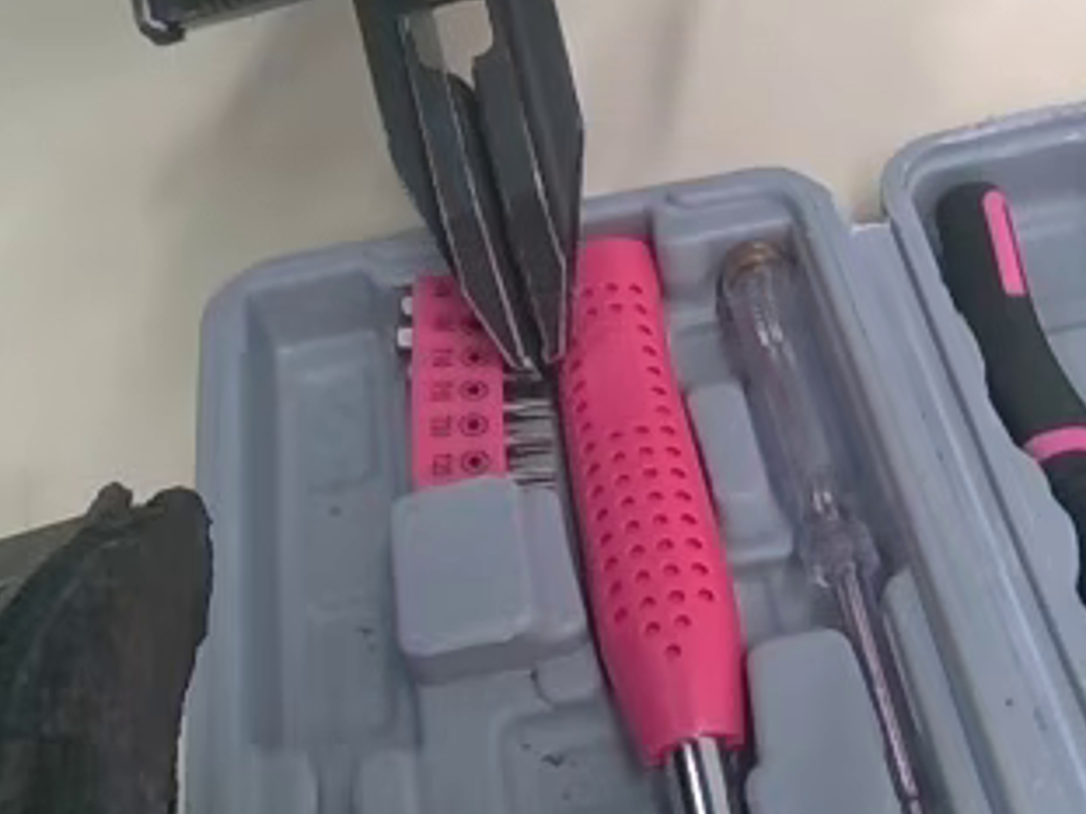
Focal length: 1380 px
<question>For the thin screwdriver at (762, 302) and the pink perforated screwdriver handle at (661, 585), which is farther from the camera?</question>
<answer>the thin screwdriver</answer>
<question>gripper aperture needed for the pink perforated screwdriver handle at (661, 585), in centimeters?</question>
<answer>roughly 2.1 cm</answer>
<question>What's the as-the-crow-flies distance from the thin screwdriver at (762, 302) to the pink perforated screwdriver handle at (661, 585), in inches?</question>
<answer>roughly 2.5 in</answer>
